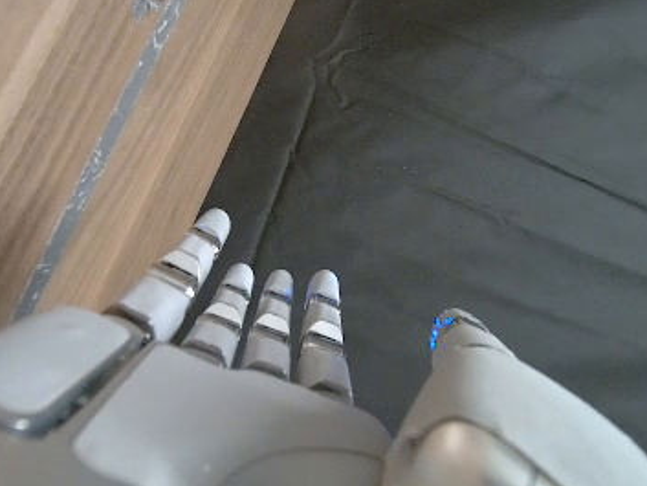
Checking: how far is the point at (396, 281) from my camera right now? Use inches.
21
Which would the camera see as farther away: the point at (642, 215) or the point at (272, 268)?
point at (642, 215)
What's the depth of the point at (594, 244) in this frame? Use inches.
22
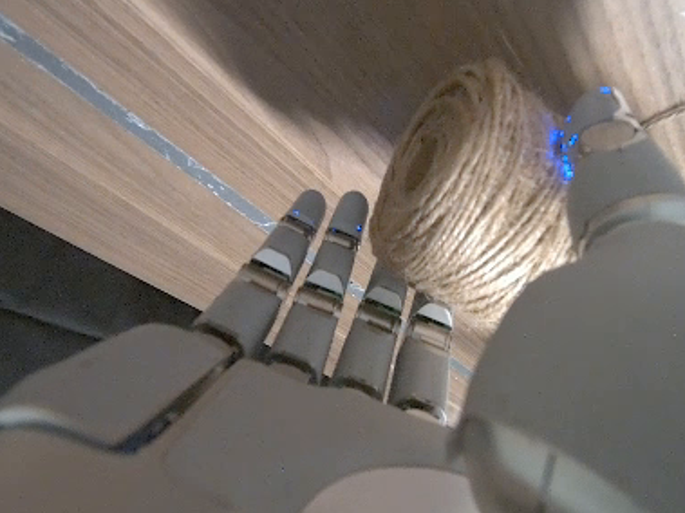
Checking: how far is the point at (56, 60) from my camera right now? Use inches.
9
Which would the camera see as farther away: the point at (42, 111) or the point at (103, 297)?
point at (103, 297)
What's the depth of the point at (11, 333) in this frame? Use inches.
16
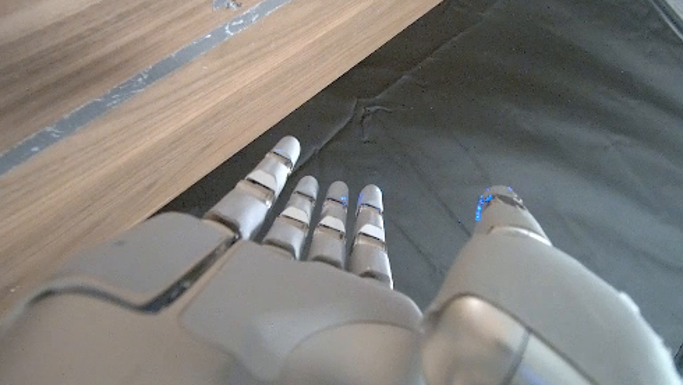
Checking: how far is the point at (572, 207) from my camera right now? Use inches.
24
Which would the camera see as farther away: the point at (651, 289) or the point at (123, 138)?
point at (651, 289)
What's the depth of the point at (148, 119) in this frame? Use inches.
11
